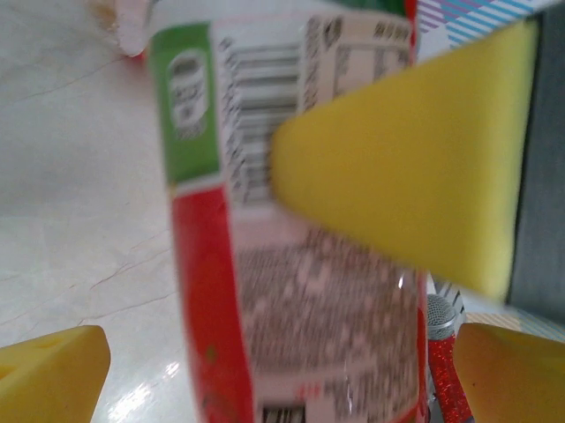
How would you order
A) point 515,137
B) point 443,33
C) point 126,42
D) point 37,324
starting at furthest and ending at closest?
point 443,33, point 126,42, point 37,324, point 515,137

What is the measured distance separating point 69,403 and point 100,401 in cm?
11.7

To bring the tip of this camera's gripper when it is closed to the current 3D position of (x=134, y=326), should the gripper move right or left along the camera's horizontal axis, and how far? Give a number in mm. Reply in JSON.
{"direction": "left", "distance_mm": 79}

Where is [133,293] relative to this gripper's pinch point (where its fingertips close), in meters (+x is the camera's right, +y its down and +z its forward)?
(-0.080, 0.009, 0.098)

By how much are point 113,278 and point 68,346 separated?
11.5 centimetres

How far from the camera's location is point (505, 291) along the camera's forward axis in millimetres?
41

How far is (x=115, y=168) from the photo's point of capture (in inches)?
7.54

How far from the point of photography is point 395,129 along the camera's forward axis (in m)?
0.044

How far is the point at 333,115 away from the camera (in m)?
0.050

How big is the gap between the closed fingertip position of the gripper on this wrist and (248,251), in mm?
40

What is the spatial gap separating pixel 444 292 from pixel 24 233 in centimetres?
53.4

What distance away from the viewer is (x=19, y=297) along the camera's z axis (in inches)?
6.07

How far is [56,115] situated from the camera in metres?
0.173

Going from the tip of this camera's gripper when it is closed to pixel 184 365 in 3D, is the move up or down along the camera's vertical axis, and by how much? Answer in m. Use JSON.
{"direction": "down", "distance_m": 0.057}

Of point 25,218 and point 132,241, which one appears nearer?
point 25,218

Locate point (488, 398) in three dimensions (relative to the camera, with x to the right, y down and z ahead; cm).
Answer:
(4.9, 4.3, 8.0)

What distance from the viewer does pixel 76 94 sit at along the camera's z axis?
0.182 m

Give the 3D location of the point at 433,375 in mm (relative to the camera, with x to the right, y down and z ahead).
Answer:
(199, 210, 440)

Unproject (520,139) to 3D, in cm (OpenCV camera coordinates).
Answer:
(2.7, -0.8, 3.8)

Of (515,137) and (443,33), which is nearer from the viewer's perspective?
(515,137)

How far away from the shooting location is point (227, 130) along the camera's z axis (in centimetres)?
6.2

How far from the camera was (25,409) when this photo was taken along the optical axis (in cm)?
6.4

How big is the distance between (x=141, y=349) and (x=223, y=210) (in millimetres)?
161

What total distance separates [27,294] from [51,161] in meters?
0.064

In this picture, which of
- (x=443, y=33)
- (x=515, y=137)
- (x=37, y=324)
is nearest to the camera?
(x=515, y=137)

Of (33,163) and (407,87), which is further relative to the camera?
(33,163)
